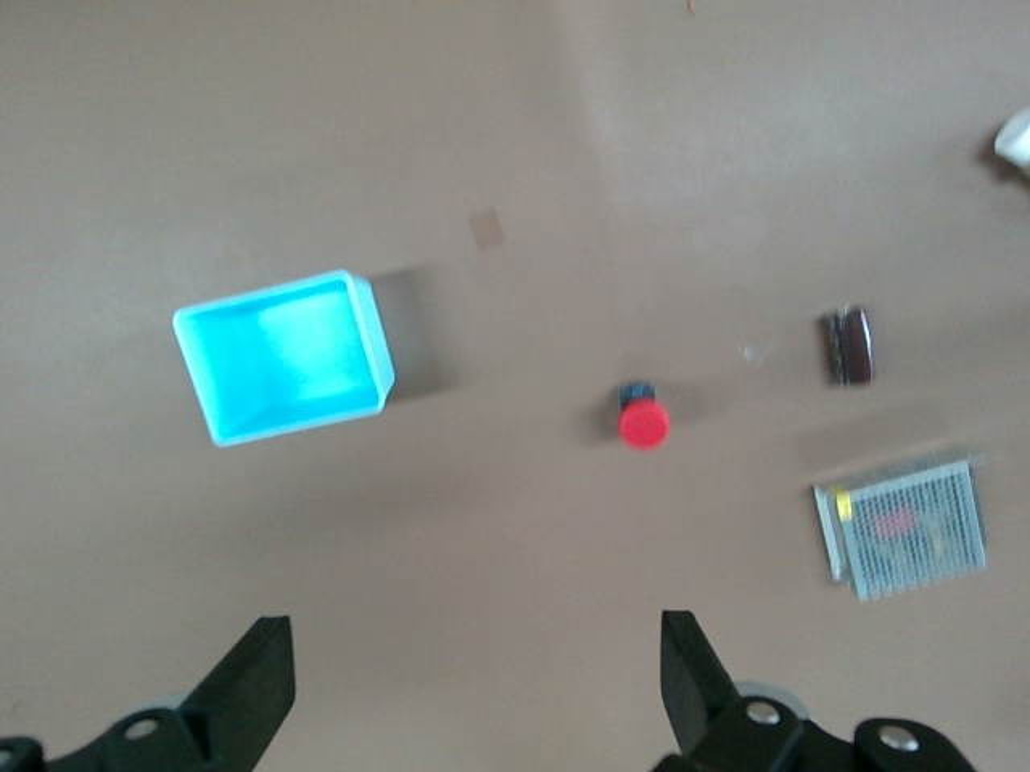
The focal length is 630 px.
> Can you estimate how wide the red cap @ (646, 425) actually is? Answer in a sentence.
Edge to edge, the red cap @ (646, 425) spans 0.038 meters.
> Estimate the distance from the camera to the red cap @ (646, 425). Answer in a sentence.
The scene depth at the red cap @ (646, 425) is 0.471 meters.
